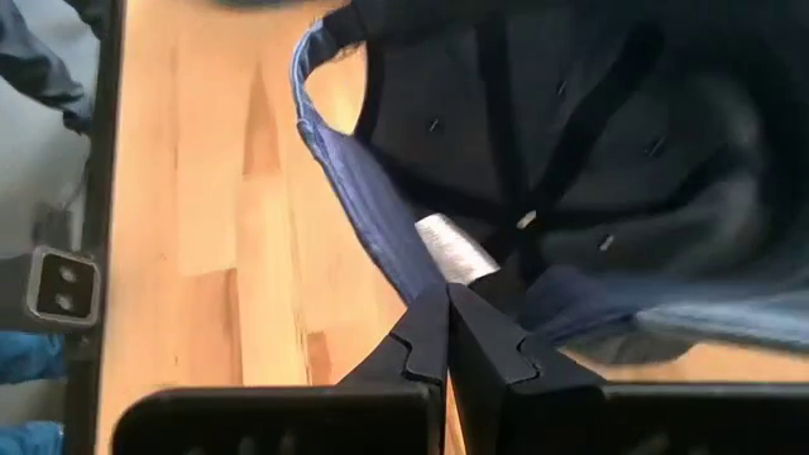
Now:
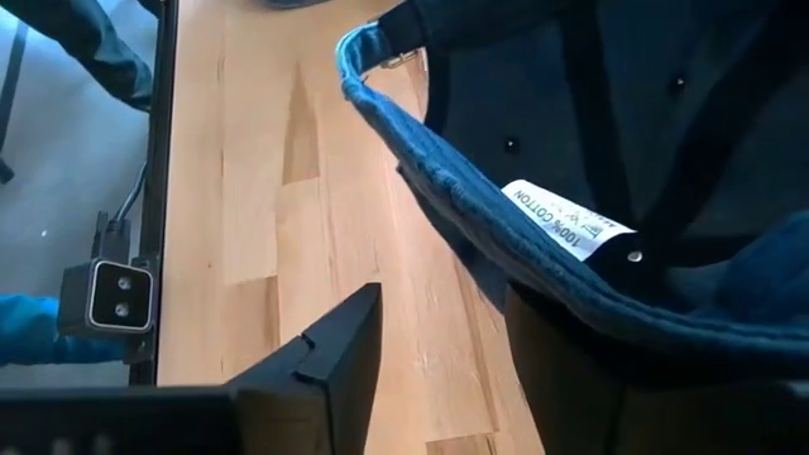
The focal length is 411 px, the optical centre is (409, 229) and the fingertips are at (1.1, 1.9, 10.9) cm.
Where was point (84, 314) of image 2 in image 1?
[24, 304]
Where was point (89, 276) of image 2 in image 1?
[31, 266]
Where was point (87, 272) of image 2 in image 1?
[29, 262]
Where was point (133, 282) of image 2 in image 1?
[78, 274]
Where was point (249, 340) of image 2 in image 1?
[206, 333]
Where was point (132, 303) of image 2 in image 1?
[75, 296]
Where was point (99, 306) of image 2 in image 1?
[42, 297]
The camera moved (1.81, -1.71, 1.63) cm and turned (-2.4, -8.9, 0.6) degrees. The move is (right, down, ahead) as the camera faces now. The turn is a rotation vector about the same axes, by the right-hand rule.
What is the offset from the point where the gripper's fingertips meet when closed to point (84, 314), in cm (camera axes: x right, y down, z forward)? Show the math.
Match in image 1: (24, 304)
Lens distortion: small
Without the rotation = (24, 304) rotated by (2.4, 8.9, -0.6) degrees = (132, 282)
Shift in x = 132 − 84 = 48 px
Pixels from centre = 132 − 409 = -277 px
Depth = (focal length × move right − pixels from centre × move ahead) ÷ shift = (411 × 1.81 − (-277) × 1.63) ÷ 48 = (743.91 − (-451.51)) ÷ 48 = 1195.42 ÷ 48 = 24.9 cm
Right of the camera ≈ -20.0 cm
Down from the camera ≈ 5.2 cm
Offset = (right, down, depth) − fingertips = (-20.0, 5.2, 24.9) − (1.1, 1.9, 10.9) = (-21.1, 3.3, 14.0) cm
Between the fingers? no
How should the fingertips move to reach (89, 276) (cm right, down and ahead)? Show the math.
Match in image 1: (31, 266)
Lens distortion: small
Without the rotation = (31, 266) rotated by (2.4, 8.9, -0.6) degrees = (136, 249)
Shift in x = 136 − 89 = 47 px
Pixels from centre = 136 − 409 = -273 px
Depth = (focal length × move right − pixels from centre × move ahead) ÷ shift = (411 × 1.81 − (-273) × 1.63) ÷ 47 = (743.91 − (-444.99)) ÷ 47 = 1188.9 ÷ 47 = 25.3 cm
Right of the camera ≈ -20.0 cm
Down from the camera ≈ 2.9 cm
Offset = (right, down, depth) − fingertips = (-20.0, 2.9, 25.3) − (1.1, 1.9, 10.9) = (-21.1, 1.0, 14.4) cm
Between the fingers? no
